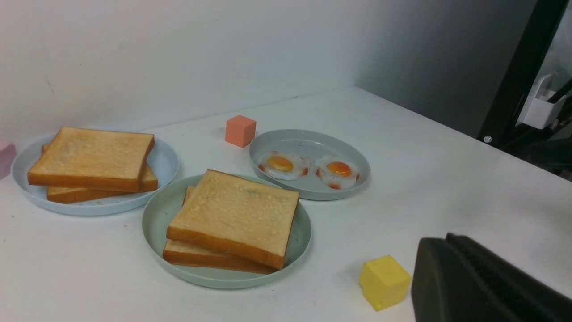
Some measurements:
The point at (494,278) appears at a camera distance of 0.095 metres.
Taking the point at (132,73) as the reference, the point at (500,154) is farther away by 0.201 metres.
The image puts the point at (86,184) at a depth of 0.452 metres.
